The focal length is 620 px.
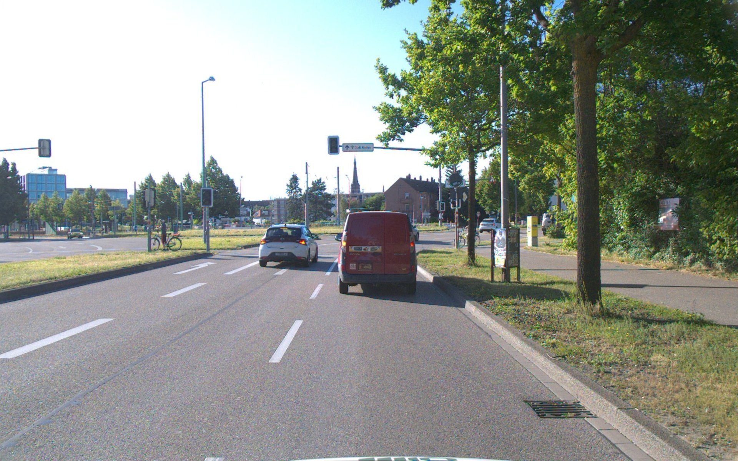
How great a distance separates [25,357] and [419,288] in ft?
27.7

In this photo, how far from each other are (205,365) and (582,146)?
6.20 meters

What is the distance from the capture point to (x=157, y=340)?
26.5ft

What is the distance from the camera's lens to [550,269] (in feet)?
58.2

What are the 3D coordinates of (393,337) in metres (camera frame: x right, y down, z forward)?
(0.25, 1.45, 8.51)

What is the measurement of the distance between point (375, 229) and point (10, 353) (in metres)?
7.40

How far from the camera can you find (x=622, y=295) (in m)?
11.1

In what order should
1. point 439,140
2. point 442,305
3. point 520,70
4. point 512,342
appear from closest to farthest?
1. point 512,342
2. point 520,70
3. point 442,305
4. point 439,140

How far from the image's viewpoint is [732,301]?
33.2 ft

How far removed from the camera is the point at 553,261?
2062 cm

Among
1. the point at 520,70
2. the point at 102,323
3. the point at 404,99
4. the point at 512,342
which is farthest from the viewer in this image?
the point at 404,99

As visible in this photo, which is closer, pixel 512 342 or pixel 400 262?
pixel 512 342

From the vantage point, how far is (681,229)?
16.9 m

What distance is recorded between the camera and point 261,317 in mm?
10079

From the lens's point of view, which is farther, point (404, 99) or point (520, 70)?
point (404, 99)

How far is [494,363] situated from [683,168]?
38.1 feet

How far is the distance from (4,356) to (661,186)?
694 inches

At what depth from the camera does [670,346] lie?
7.17 meters

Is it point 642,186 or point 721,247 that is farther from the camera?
point 642,186

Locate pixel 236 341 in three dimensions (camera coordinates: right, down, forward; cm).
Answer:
(-179, 142, 806)

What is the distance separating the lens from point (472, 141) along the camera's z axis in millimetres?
19321

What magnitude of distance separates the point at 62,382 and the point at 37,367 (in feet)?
3.05

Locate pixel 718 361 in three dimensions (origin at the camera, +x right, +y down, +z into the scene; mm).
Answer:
(3559, 1332, 6420)
